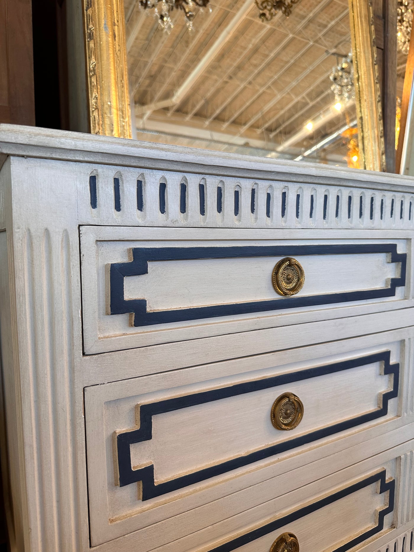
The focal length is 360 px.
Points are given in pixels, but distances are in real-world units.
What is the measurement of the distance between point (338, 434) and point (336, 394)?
74 millimetres

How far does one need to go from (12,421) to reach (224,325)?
0.31 meters

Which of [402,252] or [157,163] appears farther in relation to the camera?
[402,252]

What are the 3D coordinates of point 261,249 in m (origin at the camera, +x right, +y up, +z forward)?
(0.08, 0.04, 0.54)

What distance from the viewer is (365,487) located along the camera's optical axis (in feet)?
2.29

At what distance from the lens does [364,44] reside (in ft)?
3.12

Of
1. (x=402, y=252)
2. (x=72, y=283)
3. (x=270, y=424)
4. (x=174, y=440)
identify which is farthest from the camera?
(x=402, y=252)

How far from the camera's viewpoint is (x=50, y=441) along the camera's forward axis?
0.40 m

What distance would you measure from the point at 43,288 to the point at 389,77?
1090 mm

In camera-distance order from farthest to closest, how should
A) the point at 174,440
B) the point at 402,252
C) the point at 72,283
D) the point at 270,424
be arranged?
the point at 402,252 → the point at 270,424 → the point at 174,440 → the point at 72,283

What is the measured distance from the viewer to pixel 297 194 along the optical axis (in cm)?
57

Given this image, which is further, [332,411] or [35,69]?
[35,69]

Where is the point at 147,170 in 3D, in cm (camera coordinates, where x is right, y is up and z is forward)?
(-7, 13, 45)

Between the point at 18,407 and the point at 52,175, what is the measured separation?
258 mm

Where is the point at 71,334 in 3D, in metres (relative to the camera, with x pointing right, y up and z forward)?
(-0.15, -0.07, 0.41)

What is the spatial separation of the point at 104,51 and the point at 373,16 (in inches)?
29.6

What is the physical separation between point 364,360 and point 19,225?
2.01ft

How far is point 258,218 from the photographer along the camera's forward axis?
21.0 inches

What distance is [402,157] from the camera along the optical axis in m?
1.06

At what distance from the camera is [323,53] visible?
0.90m

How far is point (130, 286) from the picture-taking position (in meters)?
0.45

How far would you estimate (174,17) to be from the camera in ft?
2.44
